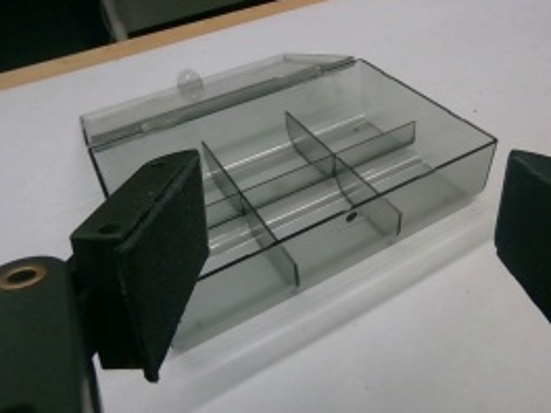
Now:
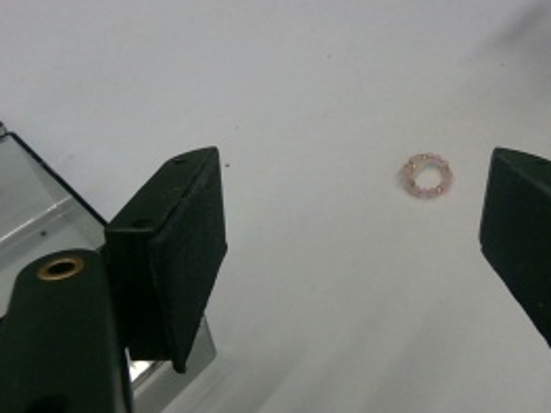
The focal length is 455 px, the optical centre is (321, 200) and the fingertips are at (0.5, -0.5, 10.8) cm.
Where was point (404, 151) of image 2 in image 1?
out of view
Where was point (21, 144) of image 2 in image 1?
[368, 64]
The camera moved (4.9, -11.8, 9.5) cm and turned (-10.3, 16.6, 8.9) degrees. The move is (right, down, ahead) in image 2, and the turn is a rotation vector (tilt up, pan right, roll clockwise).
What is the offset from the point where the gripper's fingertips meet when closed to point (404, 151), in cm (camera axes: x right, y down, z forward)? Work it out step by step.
Match in image 1: out of view, so can't triangulate
Depth by eye ≈ 25.3 cm
Right of the camera = (x - centre x) × depth / focal length = (404 - 321) × 25.3 / 455 = 4.6 cm
Down from the camera = (y - centre y) × depth / focal length = (151 - 200) × 25.3 / 455 = -2.7 cm
From the fingertips = (right, down, depth) - fingertips = (4.6, -2.7, 25.3) - (0.5, -0.5, 10.8) = (4.1, -2.2, 14.5) cm
Between the fingers? no
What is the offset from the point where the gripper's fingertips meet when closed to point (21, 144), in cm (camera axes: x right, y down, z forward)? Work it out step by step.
Match in image 1: (368, 64)
Lens distortion: small
Without the rotation = (368, 64) rotated by (10.3, -16.6, -8.9) degrees = (203, -31)
Shift in x = 203 - 21 = 182 px
Pixels from centre = 203 - 321 = -118 px
Depth = (focal length × move right - pixels from centre × move ahead) / shift = (455 × 4.9 - (-118) × 9.5) / 182 = (2229.5 - (-1121)) / 182 = 3350.5 / 182 = 18.4 cm
Right of the camera ≈ -12.3 cm
Down from the camera ≈ -2.3 cm
From the fingertips = (right, down, depth) - fingertips = (-12.3, -2.3, 18.4) - (0.5, -0.5, 10.8) = (-12.8, -1.8, 7.6) cm
Between the fingers? no
